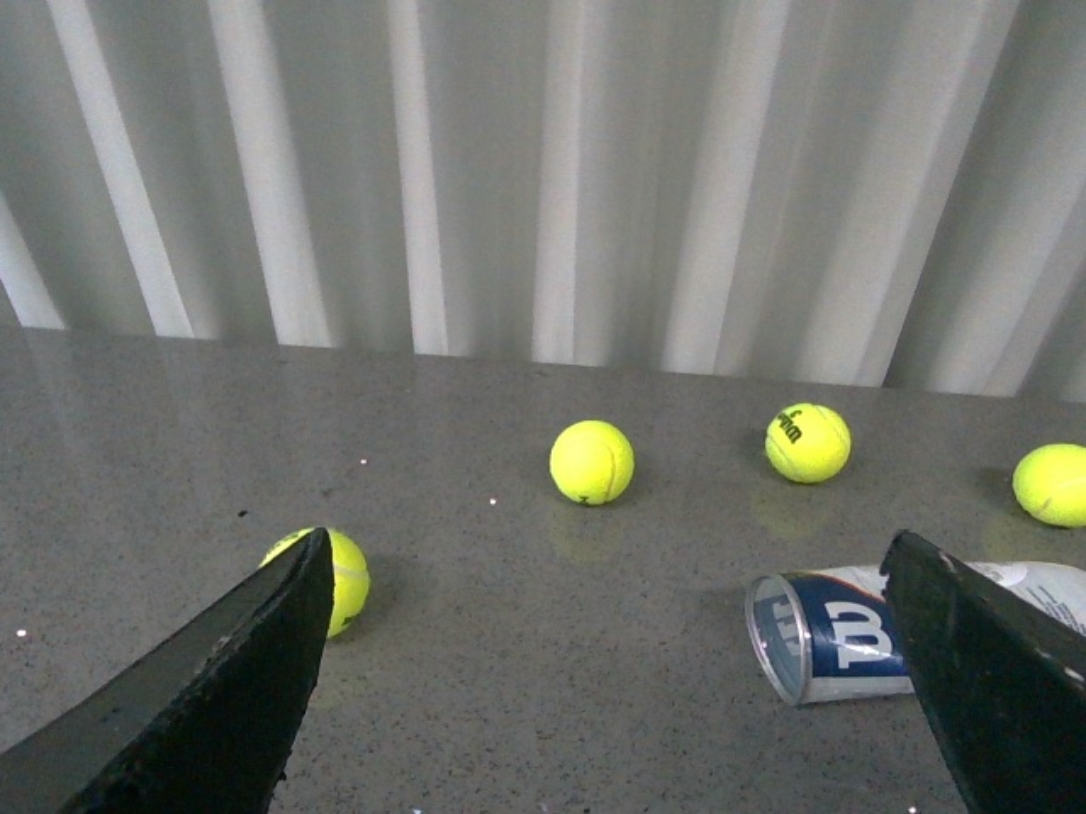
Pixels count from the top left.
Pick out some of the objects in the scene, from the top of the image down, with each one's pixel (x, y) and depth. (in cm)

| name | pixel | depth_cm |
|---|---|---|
| yellow tennis ball | [808, 443] | 56.7 |
| yellow tennis ball | [591, 462] | 52.2 |
| yellow tennis ball | [1049, 482] | 54.5 |
| blue and white can | [827, 635] | 37.0 |

